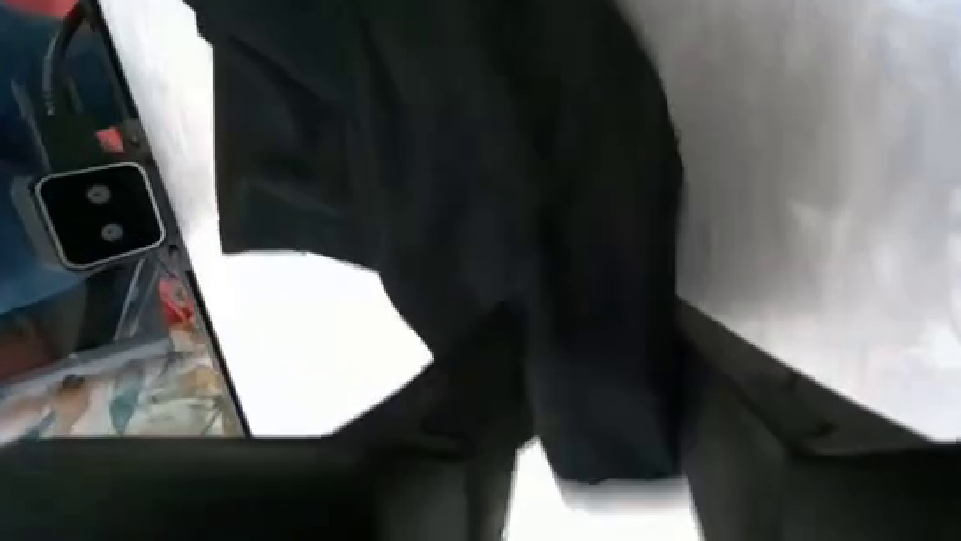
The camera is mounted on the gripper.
> Moving 130 mm along the pointing direction, do the gripper's fingertips overshoot the black garment seen at [448, 147]?
[A] No
[B] Yes
B
> Determine whether the gripper lies to the right or left of the black garment seen at [448, 147] in image coordinates.
[A] right
[B] left
A
